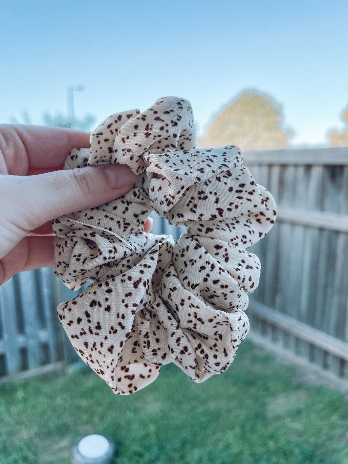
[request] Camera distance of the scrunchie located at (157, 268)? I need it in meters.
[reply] 0.232 m.
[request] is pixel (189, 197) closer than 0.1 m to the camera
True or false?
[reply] False.
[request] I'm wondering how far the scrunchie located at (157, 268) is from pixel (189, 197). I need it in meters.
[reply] 0.041 m.
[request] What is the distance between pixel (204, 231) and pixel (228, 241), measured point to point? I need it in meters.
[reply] 0.012 m.
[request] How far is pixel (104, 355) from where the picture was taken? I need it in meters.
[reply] 0.211 m.
